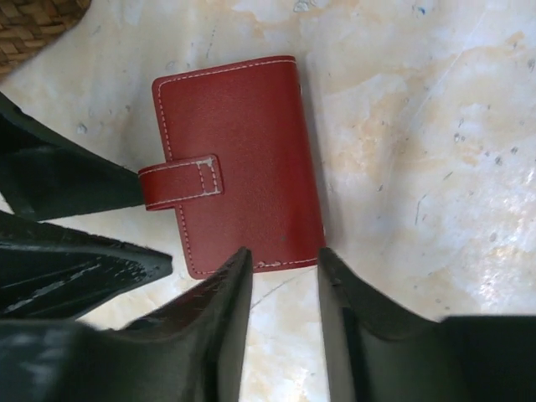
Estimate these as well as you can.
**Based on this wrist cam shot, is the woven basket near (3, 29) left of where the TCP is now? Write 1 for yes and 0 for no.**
1

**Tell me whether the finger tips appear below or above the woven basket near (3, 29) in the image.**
below

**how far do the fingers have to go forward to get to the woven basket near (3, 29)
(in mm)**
138mm

